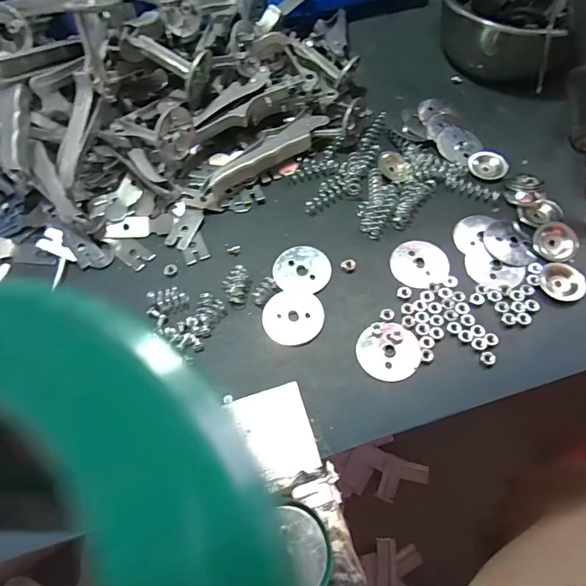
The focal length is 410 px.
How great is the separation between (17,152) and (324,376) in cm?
30.9

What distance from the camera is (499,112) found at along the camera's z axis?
1.394 ft

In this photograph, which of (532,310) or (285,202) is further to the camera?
(285,202)

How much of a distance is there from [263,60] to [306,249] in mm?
206

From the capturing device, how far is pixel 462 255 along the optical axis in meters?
0.348

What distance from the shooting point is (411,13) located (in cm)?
53.1

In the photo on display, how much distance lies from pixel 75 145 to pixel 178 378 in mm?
215

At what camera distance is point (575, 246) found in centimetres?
34.2

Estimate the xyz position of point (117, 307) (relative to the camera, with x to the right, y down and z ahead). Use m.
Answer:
(-0.144, 0.012, 0.338)

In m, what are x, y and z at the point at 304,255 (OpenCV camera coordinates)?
(0.009, -0.033, 0.354)

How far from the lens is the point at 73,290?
1.147 feet

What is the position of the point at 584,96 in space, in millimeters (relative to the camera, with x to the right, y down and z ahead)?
(222, -149, 313)

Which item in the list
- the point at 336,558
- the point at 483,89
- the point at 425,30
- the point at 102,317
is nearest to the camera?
the point at 336,558

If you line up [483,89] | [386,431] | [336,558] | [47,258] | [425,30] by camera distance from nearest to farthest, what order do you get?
[336,558]
[386,431]
[47,258]
[483,89]
[425,30]

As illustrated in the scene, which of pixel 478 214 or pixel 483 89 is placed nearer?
pixel 478 214

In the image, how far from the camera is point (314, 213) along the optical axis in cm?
38.0

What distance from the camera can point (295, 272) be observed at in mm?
347

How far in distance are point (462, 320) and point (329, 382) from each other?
11.4cm

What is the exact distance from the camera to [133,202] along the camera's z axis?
15.14 inches

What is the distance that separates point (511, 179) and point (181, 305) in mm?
313

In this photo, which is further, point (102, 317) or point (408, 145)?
point (408, 145)

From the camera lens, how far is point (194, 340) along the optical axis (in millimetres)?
324

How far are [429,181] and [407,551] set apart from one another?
2.187 ft
